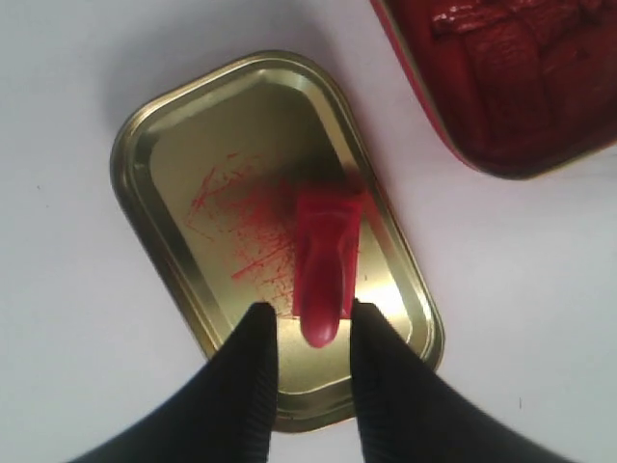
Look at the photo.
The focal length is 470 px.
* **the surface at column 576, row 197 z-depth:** 16.9 cm
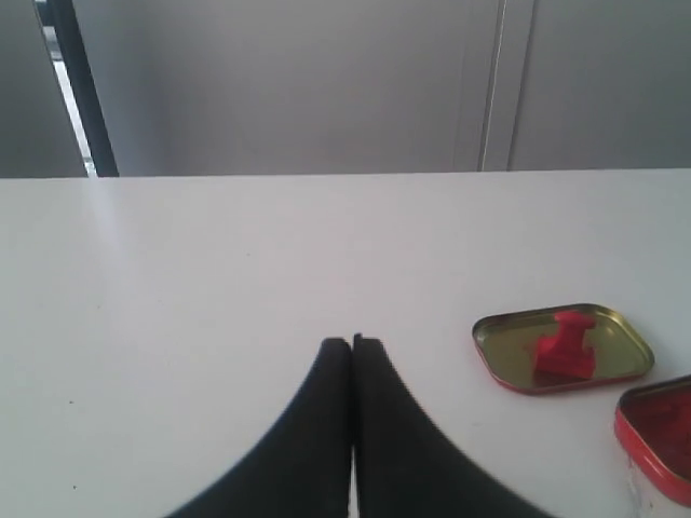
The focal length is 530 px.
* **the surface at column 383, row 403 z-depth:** 8.7 cm
